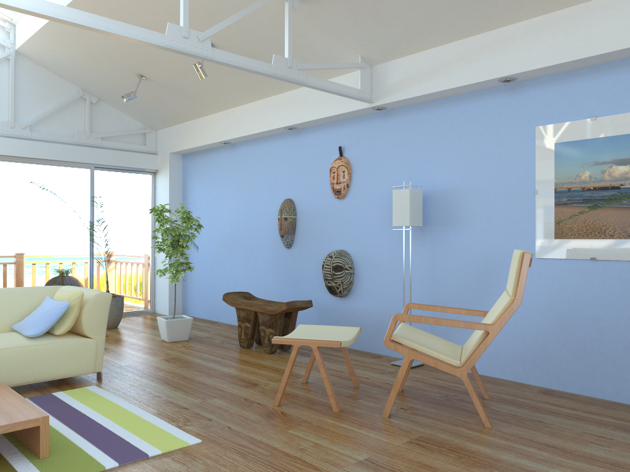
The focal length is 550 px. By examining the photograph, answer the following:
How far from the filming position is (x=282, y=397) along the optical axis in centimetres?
341

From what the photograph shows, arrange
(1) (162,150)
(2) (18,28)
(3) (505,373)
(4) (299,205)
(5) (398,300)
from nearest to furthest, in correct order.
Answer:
(3) (505,373), (5) (398,300), (4) (299,205), (2) (18,28), (1) (162,150)

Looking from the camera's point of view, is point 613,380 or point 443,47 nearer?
point 613,380

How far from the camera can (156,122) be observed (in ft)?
24.1

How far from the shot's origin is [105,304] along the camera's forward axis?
158 inches

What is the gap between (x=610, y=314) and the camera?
3.53 meters

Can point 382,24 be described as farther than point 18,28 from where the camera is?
No

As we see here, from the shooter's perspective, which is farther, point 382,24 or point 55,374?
point 382,24

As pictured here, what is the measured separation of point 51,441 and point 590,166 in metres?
3.60

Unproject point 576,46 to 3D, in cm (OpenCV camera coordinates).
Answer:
(168, -122, 350)

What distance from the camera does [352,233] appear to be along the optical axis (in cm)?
519

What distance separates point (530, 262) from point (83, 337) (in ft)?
10.1

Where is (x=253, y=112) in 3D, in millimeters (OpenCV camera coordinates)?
(-674, -1357, 6003)

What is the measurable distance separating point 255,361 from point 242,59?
2440 mm

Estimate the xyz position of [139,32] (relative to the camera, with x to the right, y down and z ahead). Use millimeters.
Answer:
(-1055, -1226, 3290)

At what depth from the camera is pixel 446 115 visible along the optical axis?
14.6 feet

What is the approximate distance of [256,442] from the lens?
2798 mm

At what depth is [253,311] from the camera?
16.7ft

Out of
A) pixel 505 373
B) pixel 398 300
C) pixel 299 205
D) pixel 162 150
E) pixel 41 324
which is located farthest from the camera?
pixel 162 150

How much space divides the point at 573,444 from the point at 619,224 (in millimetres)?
1484

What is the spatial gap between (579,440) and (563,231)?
1471 millimetres

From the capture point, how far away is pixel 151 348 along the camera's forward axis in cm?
516

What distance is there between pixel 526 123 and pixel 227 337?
11.8 feet
